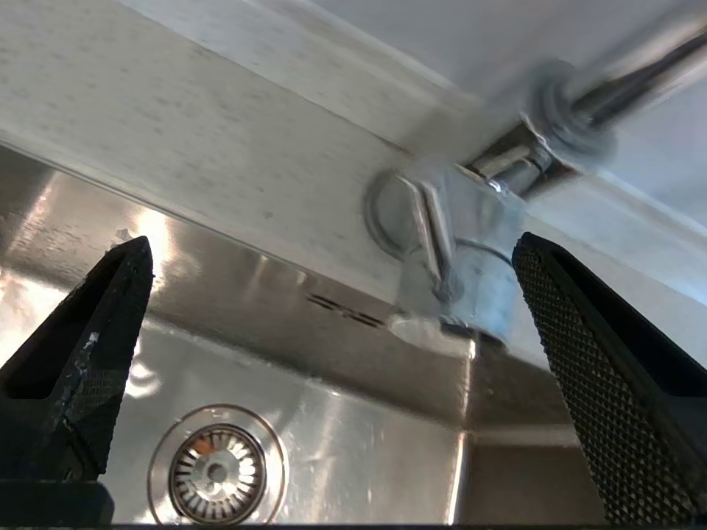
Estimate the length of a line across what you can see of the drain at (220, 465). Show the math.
Physical size ~ 12.3 cm
Opposite edges: (151, 465), (284, 465)
Size in the image = 284 - 151 = 133 px
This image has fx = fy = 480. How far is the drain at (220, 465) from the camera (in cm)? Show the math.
Distance = focal length * physical size / size in the image = 480 * 12.3 / 133 = 44.4 cm
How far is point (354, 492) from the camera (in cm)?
47.0
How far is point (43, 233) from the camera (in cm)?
31.9
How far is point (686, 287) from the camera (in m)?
0.384
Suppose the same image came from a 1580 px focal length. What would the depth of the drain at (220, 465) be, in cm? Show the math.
Distance = focal length * physical size / size in the image = 1580 * 12.3 / 133 = 146.1 cm
